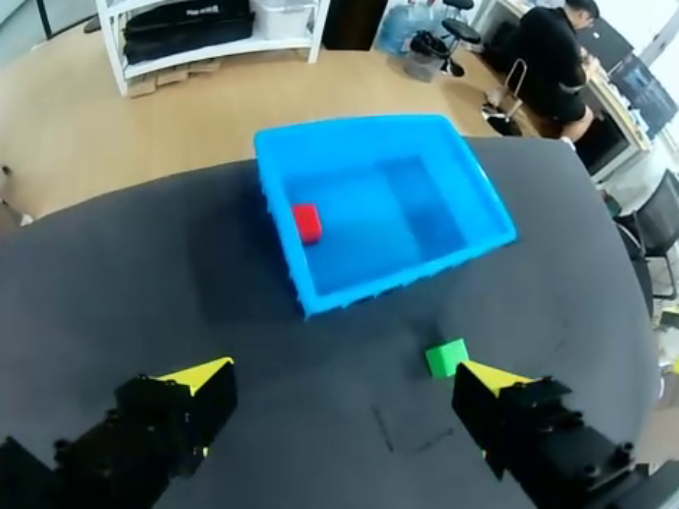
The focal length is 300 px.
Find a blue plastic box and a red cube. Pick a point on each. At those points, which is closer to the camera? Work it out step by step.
Blue plastic box: pixel (408, 204), depth ≈ 34.2 cm
Red cube: pixel (306, 211), depth ≈ 27.0 cm
Depths: 27.0 < 34.2
Answer: red cube
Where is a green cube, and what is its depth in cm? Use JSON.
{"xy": [443, 358], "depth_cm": 25.4}
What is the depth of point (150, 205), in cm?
27.5
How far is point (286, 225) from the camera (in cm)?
22.1
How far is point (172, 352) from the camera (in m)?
0.23
